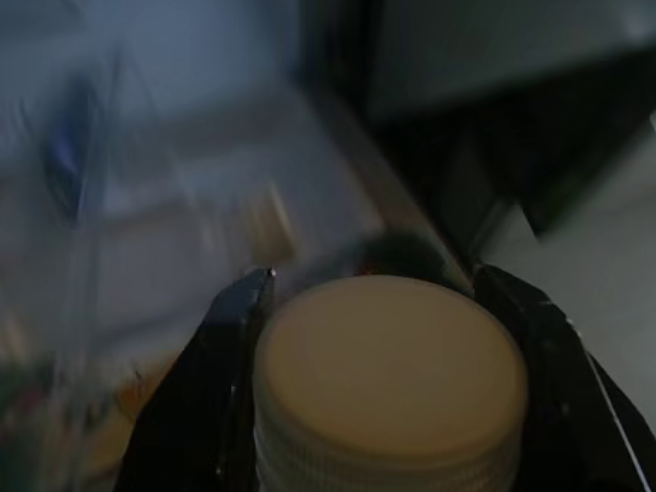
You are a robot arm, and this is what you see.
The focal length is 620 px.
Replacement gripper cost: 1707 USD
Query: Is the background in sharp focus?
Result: No, the background is blurry.
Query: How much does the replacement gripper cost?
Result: 1707 USD
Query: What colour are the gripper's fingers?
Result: Black
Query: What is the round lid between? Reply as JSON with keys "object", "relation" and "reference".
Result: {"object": "round lid", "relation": "between", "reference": "gripper fingers"}
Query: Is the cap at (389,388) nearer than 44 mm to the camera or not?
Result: No.
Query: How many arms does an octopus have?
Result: An octopus has eight arms.
